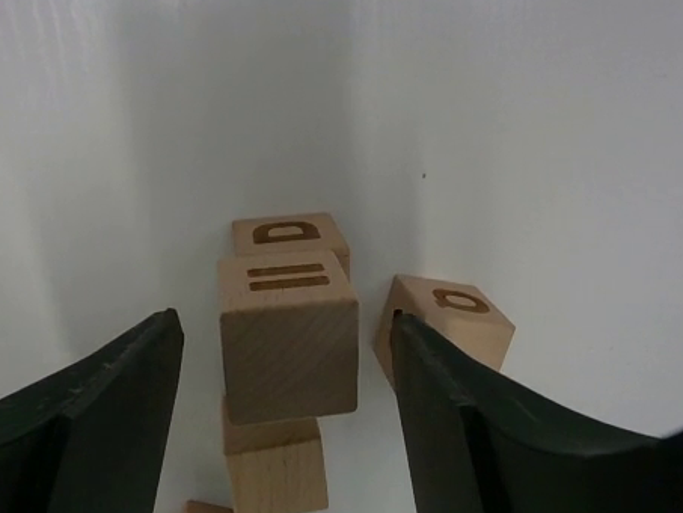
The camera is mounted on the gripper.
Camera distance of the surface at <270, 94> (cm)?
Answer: 16.4 cm
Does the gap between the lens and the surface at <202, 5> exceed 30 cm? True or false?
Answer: false
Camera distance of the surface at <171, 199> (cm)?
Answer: 16.9 cm
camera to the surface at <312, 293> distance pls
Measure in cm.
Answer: 12.9 cm
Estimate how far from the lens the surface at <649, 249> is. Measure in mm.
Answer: 210 mm
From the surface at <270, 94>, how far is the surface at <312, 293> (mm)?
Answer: 65 mm
